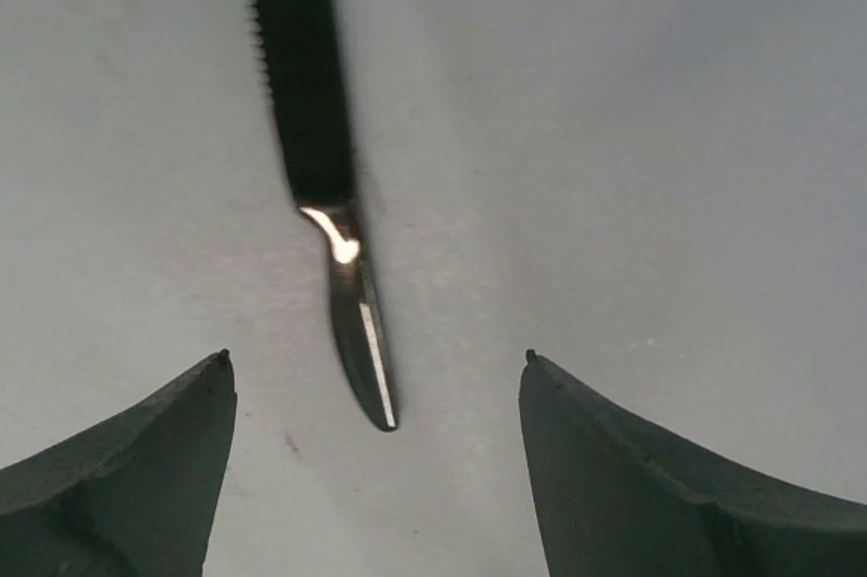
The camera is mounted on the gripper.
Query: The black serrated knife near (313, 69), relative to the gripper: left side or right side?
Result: Left.
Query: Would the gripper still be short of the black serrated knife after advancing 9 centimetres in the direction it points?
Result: No.
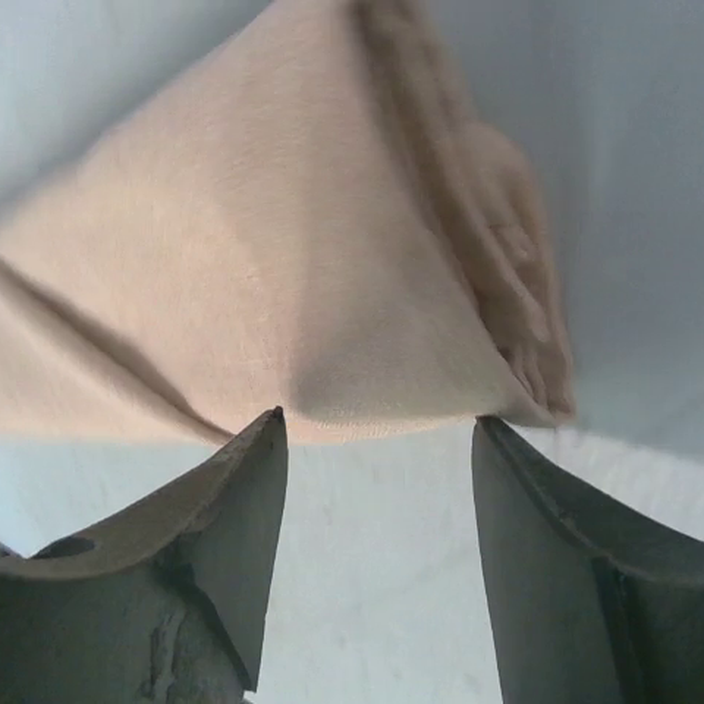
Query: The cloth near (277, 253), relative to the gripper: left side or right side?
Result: Left.
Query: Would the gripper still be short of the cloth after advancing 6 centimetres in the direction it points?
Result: No.
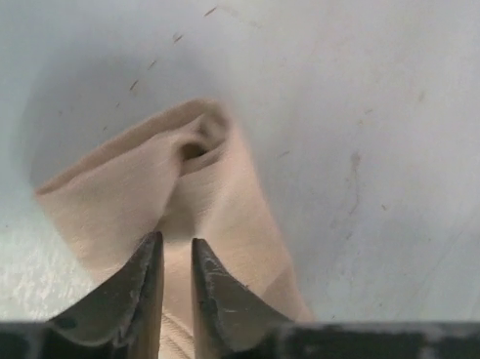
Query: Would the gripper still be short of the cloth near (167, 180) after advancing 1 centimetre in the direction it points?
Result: Yes.
